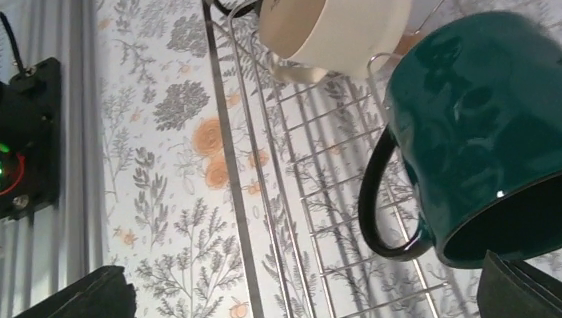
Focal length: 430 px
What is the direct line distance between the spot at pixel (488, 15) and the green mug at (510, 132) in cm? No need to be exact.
Approximately 6 cm

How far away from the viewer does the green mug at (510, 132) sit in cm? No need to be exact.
Approximately 15 cm

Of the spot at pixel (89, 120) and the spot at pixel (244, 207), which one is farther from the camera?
The spot at pixel (89, 120)

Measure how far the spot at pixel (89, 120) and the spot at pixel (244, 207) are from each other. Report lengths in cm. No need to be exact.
Approximately 23 cm

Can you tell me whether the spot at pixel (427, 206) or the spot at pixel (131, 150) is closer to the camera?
The spot at pixel (427, 206)

